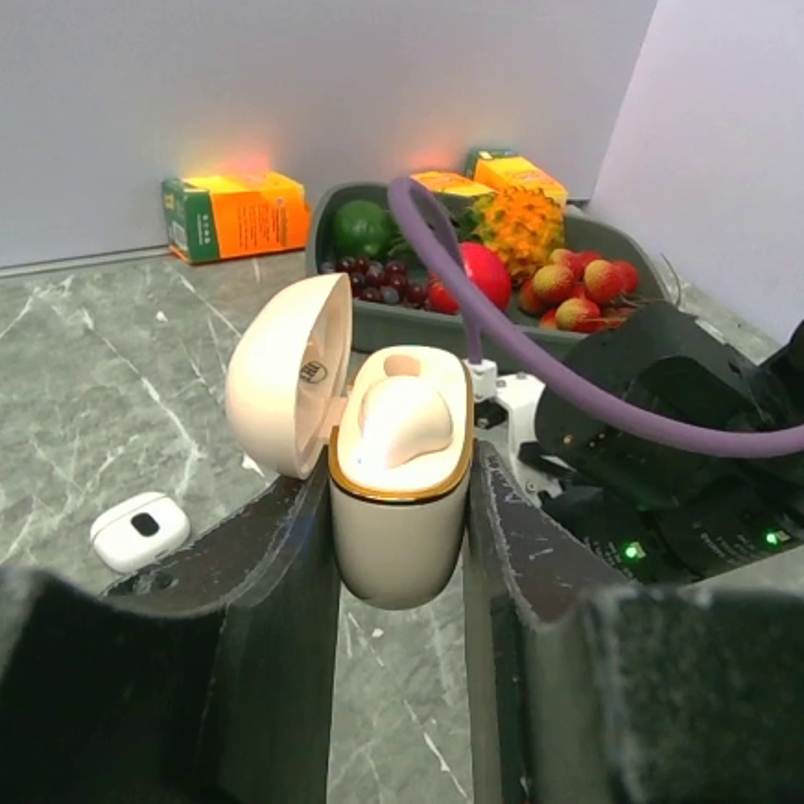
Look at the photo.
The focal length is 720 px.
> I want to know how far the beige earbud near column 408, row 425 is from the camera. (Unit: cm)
It's about 10.9 centimeters away.
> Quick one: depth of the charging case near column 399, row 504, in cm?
10.5 centimeters from the camera.
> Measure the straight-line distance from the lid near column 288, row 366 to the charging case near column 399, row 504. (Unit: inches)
1.0 inches
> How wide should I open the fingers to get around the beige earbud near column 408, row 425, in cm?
Roughly 1.5 centimeters.
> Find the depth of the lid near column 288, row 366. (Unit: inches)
Maybe 4.1 inches.
